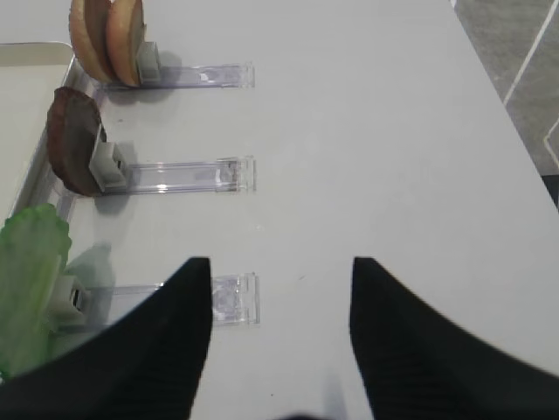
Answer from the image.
Could you check which is nearer to the camera, the meat patty at column 75, row 141 or the lettuce leaf at column 31, row 281?
Options: the lettuce leaf | the meat patty
the lettuce leaf
Depth order question: does pixel column 28, row 367 come after the sesame bun halves at column 109, row 37 going away from the camera?
Options: No | Yes
No
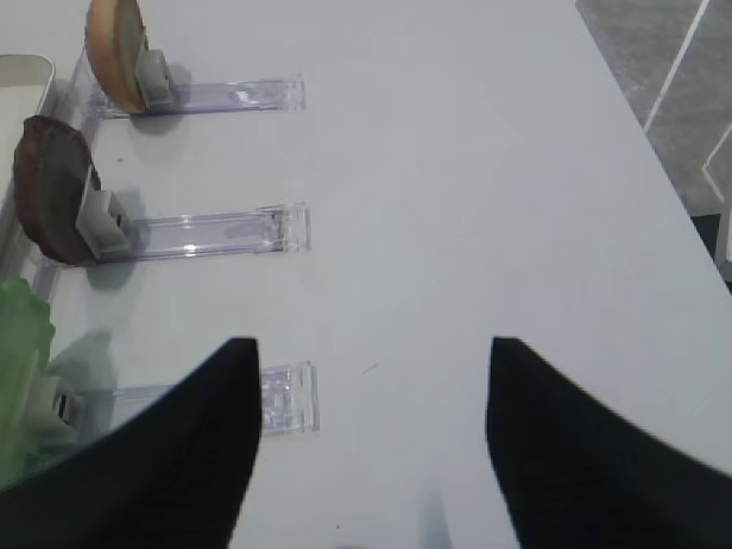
Could you check which is nearer to the camera, the lettuce at column 16, row 358 or pixel column 611, row 180?
Options: pixel column 611, row 180 | the lettuce at column 16, row 358
the lettuce at column 16, row 358
Depth order question: does pixel column 83, row 508 come after pixel column 238, row 88 going away from the camera?
Options: Yes | No
No
